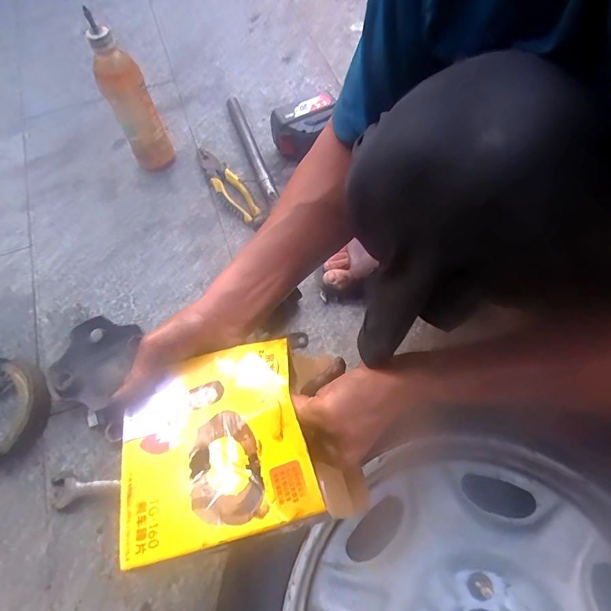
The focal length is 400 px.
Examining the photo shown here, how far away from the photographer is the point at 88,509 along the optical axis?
1.557ft

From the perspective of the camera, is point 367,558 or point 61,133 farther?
point 61,133

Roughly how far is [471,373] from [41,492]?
0.514 m

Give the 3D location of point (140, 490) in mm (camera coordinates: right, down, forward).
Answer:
(-127, 143, 308)

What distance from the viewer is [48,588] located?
446 mm

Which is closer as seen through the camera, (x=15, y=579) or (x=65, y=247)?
(x=15, y=579)

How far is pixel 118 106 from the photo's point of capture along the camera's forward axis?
56.4cm

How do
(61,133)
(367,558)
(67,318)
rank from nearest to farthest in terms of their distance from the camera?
(367,558)
(67,318)
(61,133)

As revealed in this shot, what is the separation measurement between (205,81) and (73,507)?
0.745 metres

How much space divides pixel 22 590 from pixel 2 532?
71mm

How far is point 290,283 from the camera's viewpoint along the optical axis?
0.383m

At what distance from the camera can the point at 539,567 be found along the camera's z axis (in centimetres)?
40.0

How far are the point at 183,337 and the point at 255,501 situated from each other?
14.8cm

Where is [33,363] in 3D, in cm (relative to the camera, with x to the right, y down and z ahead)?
(-37.9, 8.1, 55.7)

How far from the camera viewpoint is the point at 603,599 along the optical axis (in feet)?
1.256

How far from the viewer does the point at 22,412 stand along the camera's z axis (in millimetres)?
523

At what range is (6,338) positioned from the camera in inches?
22.76

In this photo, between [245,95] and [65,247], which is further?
[245,95]

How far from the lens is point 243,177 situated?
678 mm

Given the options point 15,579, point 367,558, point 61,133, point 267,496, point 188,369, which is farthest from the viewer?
point 61,133

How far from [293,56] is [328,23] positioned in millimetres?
120

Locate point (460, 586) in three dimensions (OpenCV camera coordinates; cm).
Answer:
(15.5, 28.1, 40.0)

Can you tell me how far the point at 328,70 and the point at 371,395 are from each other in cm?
71.7
